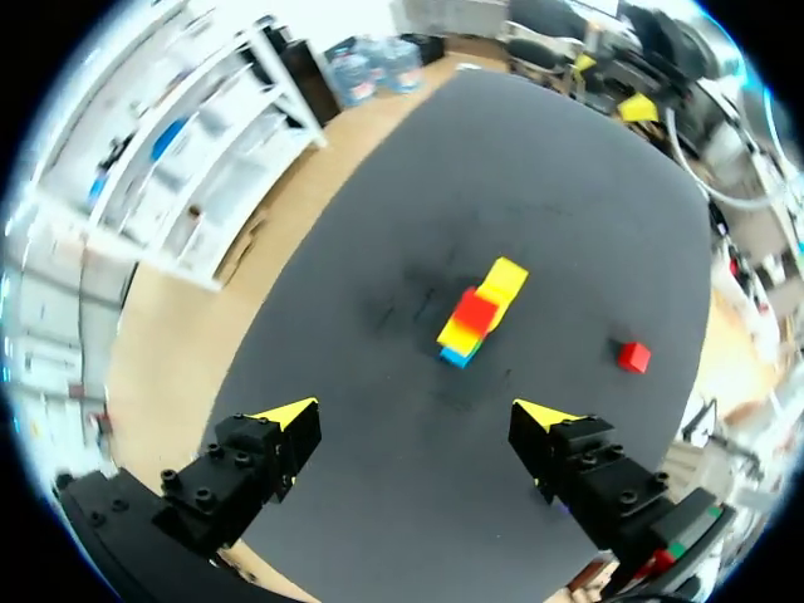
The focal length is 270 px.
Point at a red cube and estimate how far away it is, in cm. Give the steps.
Location: (475, 313)
Endpoints: (460, 302), (492, 321)
Span in the image = √((492 − 460)² + (321 − 302)²) = 37 px
Actual span ≈ 2.9 cm
Depth = focal length × actual span ÷ span in the image = 270 × 2.9 ÷ 37 = 21.2 cm
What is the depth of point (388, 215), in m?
0.368
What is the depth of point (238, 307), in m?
1.224
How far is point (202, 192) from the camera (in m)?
1.176
